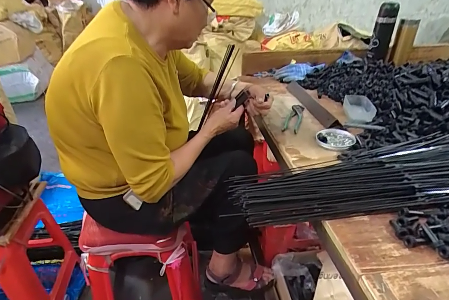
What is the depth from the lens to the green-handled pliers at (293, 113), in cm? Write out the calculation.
Opposite edges: (302, 106), (293, 133)
Real size across the view: about 8.0 cm
Apparent size = sqrt((302 - 293)^2 + (133 - 106)^2) = 28 px
Focal length: about 310 px
Depth = focal length * real size / apparent size = 310 * 8.0 / 28 = 88.6 cm
